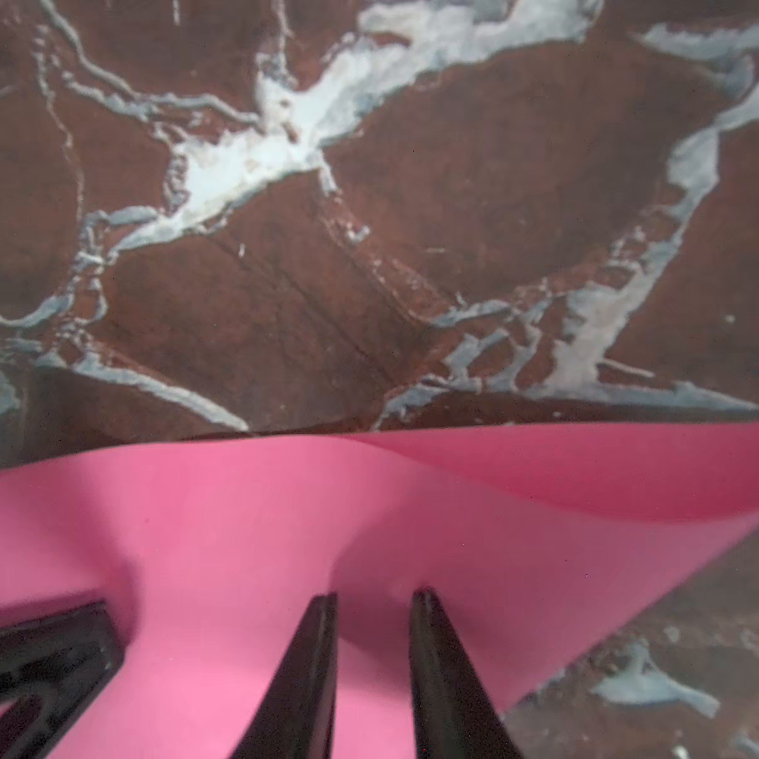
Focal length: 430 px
remaining end effector advance to the paper at (236,526) = 10 millimeters
sideways offset of the paper at (236,526) from fingertips = left: 32 millimeters
the paper at (236,526) vertical displacement from TCP boresight, wrist camera = up: 15 millimeters
